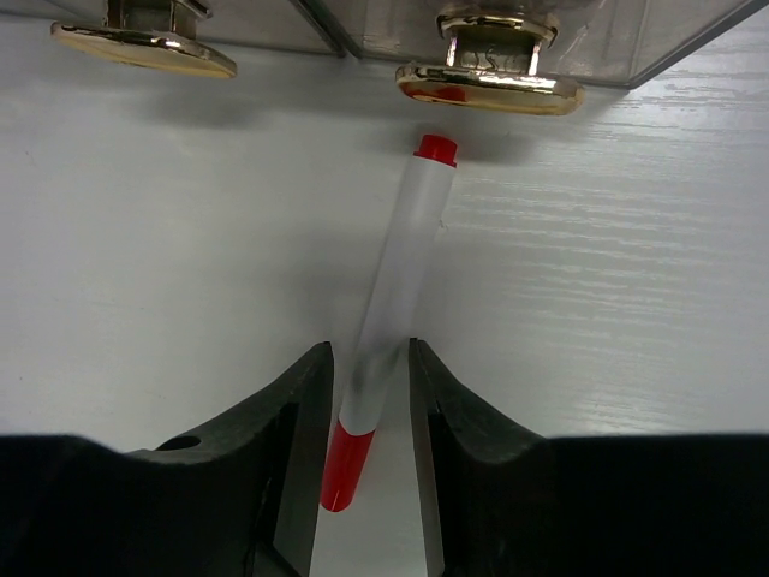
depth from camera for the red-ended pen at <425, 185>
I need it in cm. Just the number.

13.9

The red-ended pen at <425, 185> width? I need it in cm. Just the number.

1.5

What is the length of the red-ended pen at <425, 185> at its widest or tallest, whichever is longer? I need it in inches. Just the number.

5.0

